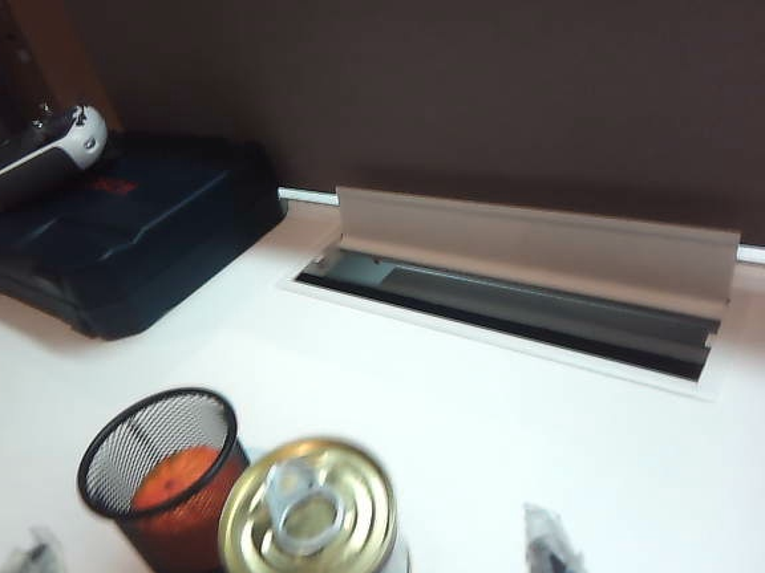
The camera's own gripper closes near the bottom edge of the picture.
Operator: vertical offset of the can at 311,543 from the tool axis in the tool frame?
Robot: 2.6 in down
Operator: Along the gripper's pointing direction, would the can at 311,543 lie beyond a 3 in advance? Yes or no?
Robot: no
